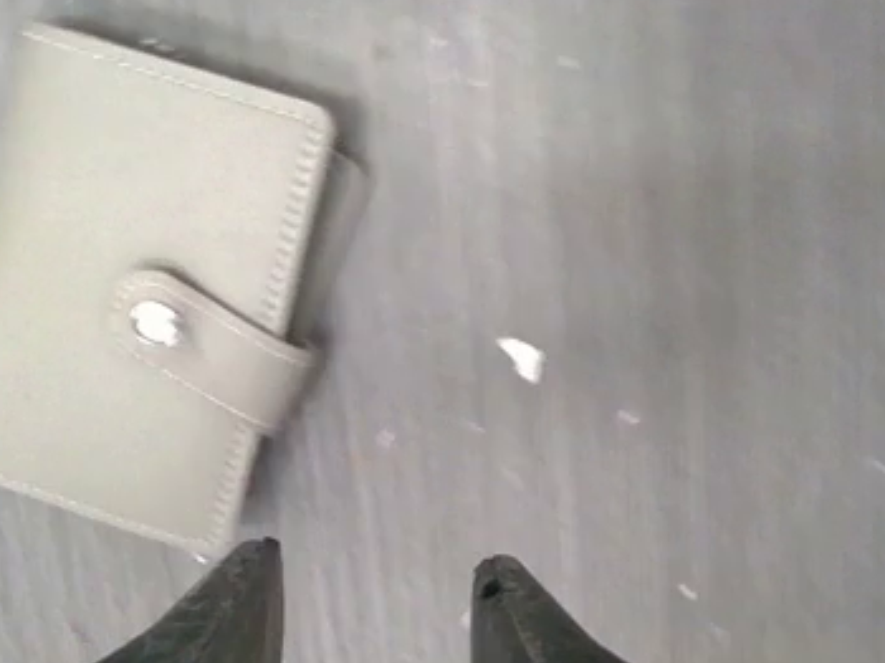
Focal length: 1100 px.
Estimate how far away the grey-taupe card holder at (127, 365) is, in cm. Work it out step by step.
Real span ≈ 10.2 cm
Edges: (100, 520), (195, 69)
Span in the image = √((195 - 100)² + (520 - 69)²) = 461 px
Depth = focal length · real span / span in the image = 1100 · 10.2 / 461 = 24.3 cm
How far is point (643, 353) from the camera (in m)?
0.242
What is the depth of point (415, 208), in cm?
24.1
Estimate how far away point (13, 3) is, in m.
0.243
